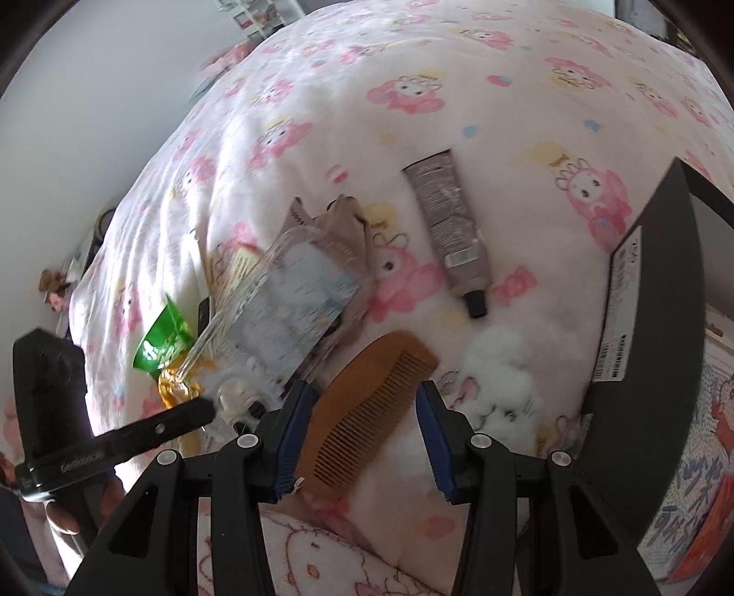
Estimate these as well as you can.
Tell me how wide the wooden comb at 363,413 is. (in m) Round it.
0.05
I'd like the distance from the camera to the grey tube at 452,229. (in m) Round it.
0.18
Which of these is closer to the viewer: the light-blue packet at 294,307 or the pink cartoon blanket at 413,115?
light-blue packet
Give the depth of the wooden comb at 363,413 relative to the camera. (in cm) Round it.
17
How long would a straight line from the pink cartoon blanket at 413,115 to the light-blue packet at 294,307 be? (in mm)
213
